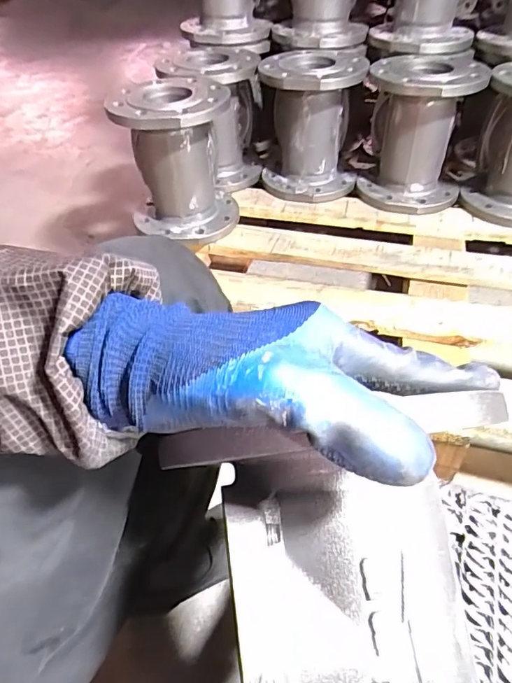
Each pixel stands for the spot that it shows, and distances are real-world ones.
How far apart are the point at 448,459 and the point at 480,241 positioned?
422 mm

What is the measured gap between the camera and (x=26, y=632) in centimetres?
28.0

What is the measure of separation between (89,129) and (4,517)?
5.261ft

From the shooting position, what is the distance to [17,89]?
5.823 ft

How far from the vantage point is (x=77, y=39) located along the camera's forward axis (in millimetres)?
2266

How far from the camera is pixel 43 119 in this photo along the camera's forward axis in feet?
5.38

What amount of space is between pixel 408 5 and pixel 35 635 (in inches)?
39.89

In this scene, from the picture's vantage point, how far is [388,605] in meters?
0.21

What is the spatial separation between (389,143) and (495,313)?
1.233 ft

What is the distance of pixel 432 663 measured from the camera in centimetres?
20.6

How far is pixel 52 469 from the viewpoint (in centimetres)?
25.4

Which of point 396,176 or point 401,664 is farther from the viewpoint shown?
point 396,176

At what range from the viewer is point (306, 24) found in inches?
34.07

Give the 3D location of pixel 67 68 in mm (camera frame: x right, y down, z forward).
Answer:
(-885, -1279, 2208)

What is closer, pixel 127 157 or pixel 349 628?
pixel 349 628

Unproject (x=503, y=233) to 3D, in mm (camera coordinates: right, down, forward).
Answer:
(426, -185, 807)

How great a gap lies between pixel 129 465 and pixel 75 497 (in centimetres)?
3.5

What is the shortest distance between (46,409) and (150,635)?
1.581 feet

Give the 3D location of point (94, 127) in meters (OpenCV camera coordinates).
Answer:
(-0.536, -0.713, 1.565)

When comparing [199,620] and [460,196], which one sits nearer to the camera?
[199,620]

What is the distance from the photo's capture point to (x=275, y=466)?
0.775 ft

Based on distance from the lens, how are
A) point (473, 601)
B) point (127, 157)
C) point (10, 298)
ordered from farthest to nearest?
point (127, 157), point (473, 601), point (10, 298)

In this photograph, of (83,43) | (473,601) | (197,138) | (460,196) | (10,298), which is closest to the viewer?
(10,298)
